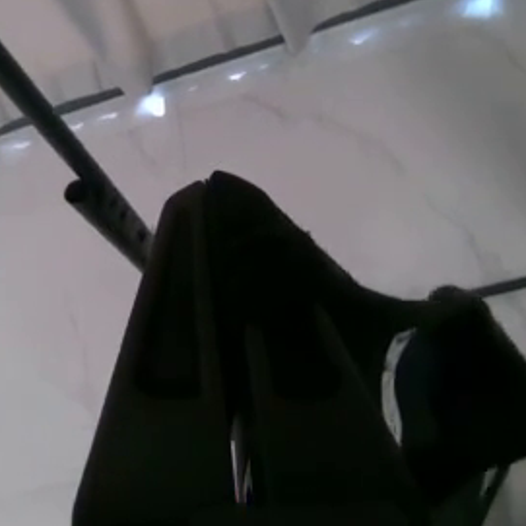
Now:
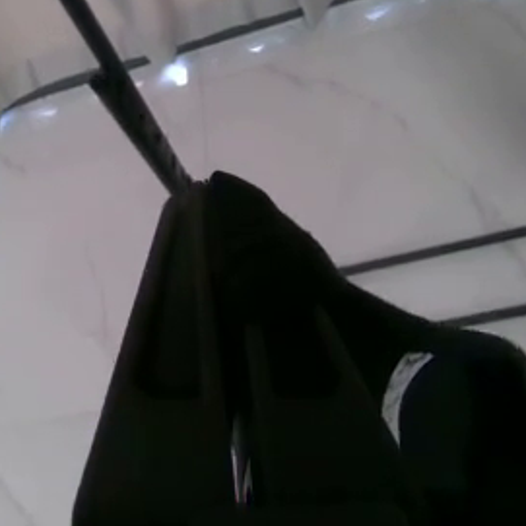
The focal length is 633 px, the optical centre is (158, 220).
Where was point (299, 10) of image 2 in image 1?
[280, 37]
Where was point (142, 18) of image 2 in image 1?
[115, 49]
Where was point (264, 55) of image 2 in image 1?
[245, 83]
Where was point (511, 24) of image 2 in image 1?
[503, 52]
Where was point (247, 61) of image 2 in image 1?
[227, 89]
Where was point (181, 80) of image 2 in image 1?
[158, 111]
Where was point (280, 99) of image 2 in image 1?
[264, 134]
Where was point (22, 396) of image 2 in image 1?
[3, 464]
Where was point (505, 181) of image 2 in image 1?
[504, 225]
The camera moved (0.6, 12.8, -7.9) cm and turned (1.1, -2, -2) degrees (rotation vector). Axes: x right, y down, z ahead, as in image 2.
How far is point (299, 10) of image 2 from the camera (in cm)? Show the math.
Match in image 1: (280, 37)
Lens distortion: small
Without the rotation = (280, 37) rotated by (-1.1, 2, 2) degrees = (309, 54)
Shift in y = 54 - 10 = 44 px
Pixels from centre = 54 - 220 = -166 px
Depth = (focal length * move down - pixels from centre * move ahead) / shift = (633 * 12.8 - (-166) * (-7.9)) / 44 = (8102.4 - 1311.4) / 44 = 6791 / 44 = 154.3 cm
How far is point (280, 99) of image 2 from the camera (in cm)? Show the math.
Match in image 1: (264, 134)
Lens distortion: small
Without the rotation = (264, 134) rotated by (-1.1, 2, 2) degrees = (289, 150)
Shift in y = 150 - 99 = 51 px
Pixels from centre = 150 - 220 = -70 px
Depth = (focal length * move down - pixels from centre * move ahead) / shift = (633 * 12.8 - (-70) * (-7.9)) / 51 = (8102.4 - 553) / 51 = 7549.4 / 51 = 148.0 cm
